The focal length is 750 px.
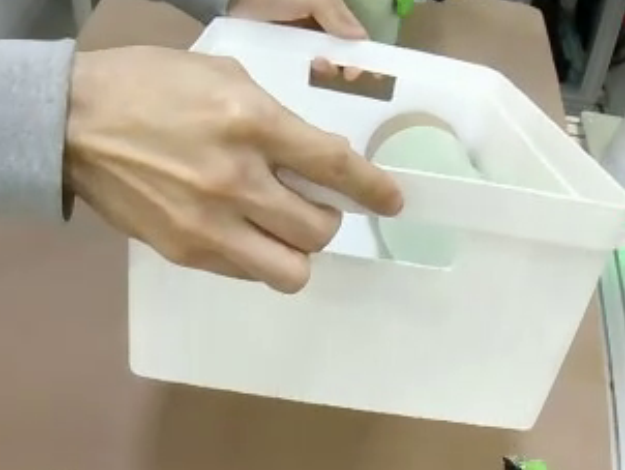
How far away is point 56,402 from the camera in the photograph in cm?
55.0

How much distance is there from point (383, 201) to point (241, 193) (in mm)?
58

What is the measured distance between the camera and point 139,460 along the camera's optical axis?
1.714 ft

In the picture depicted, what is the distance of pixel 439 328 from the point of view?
398 mm

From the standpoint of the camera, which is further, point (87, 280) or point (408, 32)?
point (408, 32)

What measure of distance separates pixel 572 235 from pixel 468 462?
0.252 m

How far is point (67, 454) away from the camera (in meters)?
0.518

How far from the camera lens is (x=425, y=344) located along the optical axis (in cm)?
40.4

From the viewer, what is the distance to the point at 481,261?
37.2cm

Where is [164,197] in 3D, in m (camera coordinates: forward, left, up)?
(0.281, 0.056, 0.014)

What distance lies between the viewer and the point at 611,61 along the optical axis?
217.7cm

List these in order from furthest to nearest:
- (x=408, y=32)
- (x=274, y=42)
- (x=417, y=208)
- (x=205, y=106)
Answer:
1. (x=408, y=32)
2. (x=274, y=42)
3. (x=417, y=208)
4. (x=205, y=106)

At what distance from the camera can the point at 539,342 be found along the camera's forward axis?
1.323 feet

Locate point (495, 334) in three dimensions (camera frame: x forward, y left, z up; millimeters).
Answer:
(400, -100, -53)

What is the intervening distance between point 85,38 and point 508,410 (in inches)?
27.80

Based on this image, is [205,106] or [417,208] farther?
[417,208]

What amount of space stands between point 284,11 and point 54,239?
0.294 metres

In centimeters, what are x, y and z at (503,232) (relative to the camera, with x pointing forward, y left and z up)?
(36.0, -9.4, 0.1)

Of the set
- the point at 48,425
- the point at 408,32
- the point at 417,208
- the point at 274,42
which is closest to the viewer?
the point at 417,208

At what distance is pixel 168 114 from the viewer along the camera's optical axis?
0.273 meters

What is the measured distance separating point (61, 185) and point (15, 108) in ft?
0.115

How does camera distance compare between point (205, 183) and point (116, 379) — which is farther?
point (116, 379)

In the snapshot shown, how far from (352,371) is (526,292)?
0.106 m
